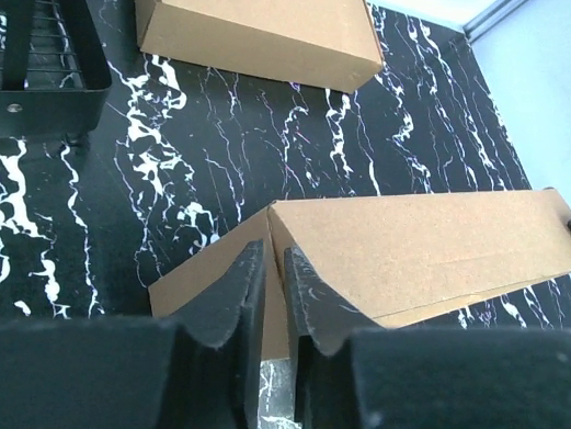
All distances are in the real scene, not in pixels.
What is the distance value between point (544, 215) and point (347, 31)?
0.953 ft

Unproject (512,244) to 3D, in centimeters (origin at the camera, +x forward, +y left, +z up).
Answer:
(24.1, -12.8, -1.7)

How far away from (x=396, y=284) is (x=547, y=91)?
27.91 inches

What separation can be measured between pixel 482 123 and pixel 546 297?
27.7 centimetres

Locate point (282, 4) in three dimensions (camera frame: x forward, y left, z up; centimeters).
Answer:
(42.0, 0.3, 21.0)

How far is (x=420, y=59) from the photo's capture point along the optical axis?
0.647 meters

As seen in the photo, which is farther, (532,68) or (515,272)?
(532,68)

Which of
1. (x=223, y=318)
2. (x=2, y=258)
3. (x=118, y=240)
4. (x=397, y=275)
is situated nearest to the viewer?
(x=223, y=318)

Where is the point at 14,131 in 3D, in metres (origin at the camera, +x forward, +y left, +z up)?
(0.279, 0.181, 0.056)

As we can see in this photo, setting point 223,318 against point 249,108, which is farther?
point 249,108

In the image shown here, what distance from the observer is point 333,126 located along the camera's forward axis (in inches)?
19.26

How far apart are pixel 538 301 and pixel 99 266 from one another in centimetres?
55.6

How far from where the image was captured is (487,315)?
0.515 m

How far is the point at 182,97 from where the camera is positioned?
0.395 meters

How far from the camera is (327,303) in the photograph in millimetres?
93

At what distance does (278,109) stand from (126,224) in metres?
0.209

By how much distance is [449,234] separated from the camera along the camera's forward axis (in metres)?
0.218

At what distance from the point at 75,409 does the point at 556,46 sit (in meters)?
0.866

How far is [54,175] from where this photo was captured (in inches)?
12.30

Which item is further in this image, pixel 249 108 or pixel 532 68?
pixel 532 68

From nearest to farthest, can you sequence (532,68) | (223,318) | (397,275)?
1. (223,318)
2. (397,275)
3. (532,68)

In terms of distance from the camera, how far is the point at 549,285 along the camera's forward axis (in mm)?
610

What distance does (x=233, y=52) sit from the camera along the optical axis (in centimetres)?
41.2
